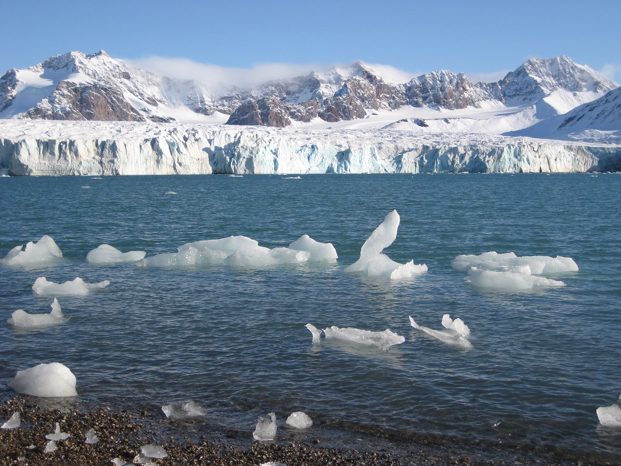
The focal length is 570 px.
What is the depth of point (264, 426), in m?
5.910
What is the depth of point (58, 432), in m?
5.773
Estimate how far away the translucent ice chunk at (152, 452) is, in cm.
549.6
